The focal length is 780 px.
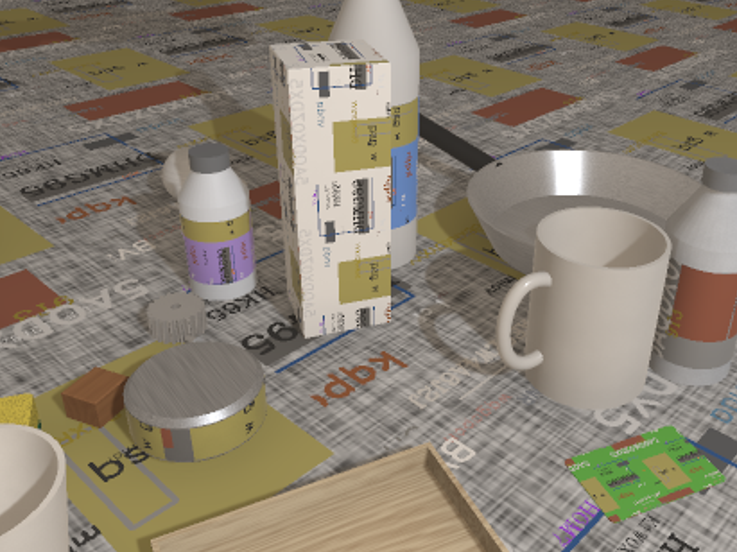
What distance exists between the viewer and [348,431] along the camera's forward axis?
51.8 centimetres

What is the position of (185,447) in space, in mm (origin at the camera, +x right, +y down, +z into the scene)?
(-107, 101, 488)

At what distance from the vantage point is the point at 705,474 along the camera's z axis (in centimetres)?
47.1

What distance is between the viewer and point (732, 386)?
1.777 feet

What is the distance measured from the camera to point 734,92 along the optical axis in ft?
3.684

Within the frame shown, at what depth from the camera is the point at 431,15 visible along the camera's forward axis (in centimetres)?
153.8

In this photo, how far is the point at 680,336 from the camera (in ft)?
1.734

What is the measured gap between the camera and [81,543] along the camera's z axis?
0.451 meters

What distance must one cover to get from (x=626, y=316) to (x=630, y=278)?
0.029 meters

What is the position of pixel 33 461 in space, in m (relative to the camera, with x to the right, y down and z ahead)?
(-0.162, 0.090, 0.411)

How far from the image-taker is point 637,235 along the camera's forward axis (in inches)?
21.01

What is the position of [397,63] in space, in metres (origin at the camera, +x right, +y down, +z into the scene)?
(0.023, -0.164, 0.598)

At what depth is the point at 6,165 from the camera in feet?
2.934
